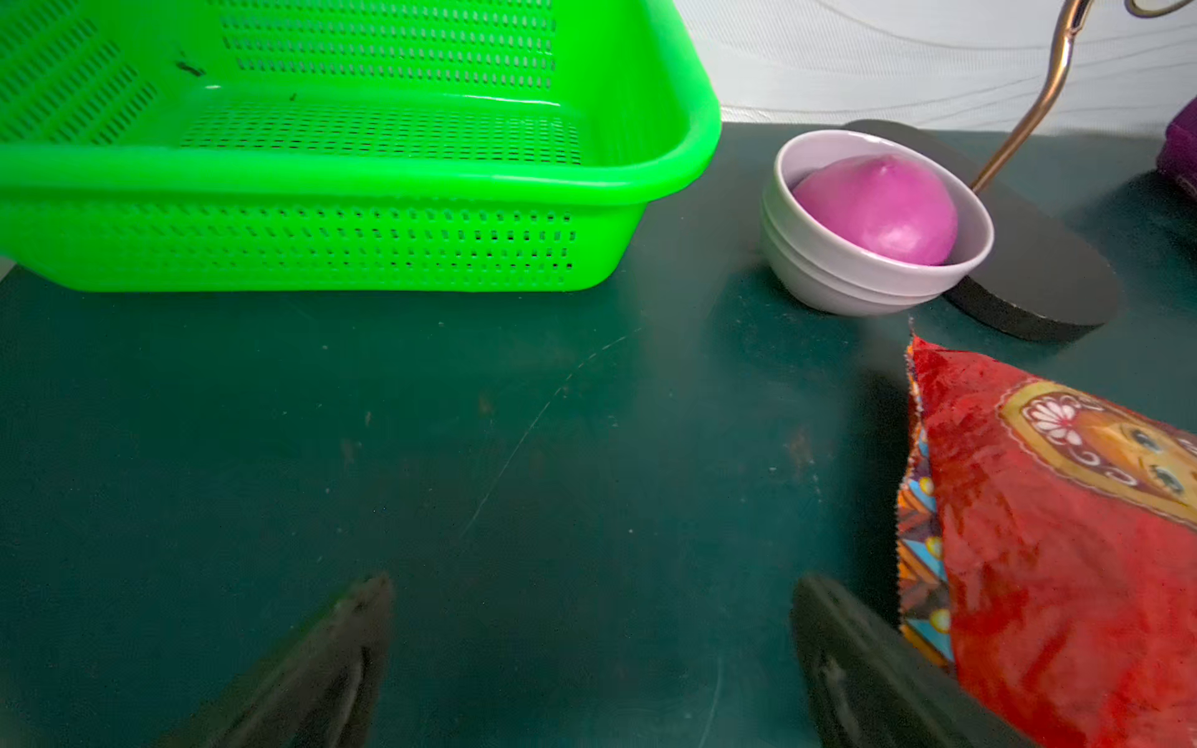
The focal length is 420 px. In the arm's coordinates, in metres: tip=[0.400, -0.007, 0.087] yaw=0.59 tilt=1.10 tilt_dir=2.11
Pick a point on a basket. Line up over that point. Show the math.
Basket: pixel (325, 172)
Spot straight below the gripper: (574, 635)
Error right in the picture ≈ -0.102 m
Error up in the picture ≈ 0.133 m
Picture right, in the arm's axes = (cos(yaw), sin(yaw)) = (cos(0.59), sin(0.59)) = (0.831, 0.556)
Picture up, in the arm's axes = (-sin(yaw), cos(yaw)) = (-0.556, 0.831)
Move = error right × picture right + error up × picture up = -0.102 × (0.831, 0.556) + 0.133 × (-0.556, 0.831) = (-0.159, 0.054) m
Goal = tip + move = (0.400, -0.007) + (-0.159, 0.054) = (0.241, 0.047) m
Distance to move = √((-0.159)² + 0.054²) = 0.168 m
Lined up to begin with (within 0.02 m)? 0.168 ≥ 0.02, so no
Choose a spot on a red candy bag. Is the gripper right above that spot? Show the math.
Red candy bag: pixel (1048, 550)
Spot straight below the gripper: (574, 635)
Error right in the picture ≈ 0.150 m
Error up in the picture ≈ 0.017 m
Picture right, in the arm's axes = (cos(yaw), sin(yaw)) = (cos(0.59), sin(0.59)) = (0.831, 0.556)
Picture up, in the arm's axes = (-sin(yaw), cos(yaw)) = (-0.556, 0.831)
Move = error right × picture right + error up × picture up = 0.150 × (0.831, 0.556) + 0.017 × (-0.556, 0.831) = (0.115, 0.098) m
Goal = tip + move = (0.400, -0.007) + (0.115, 0.098) = (0.515, 0.091) m
Distance to move = √(0.115² + 0.098²) = 0.151 m
Lined up (within 0.02 m)? 0.151 ≥ 0.02, so no
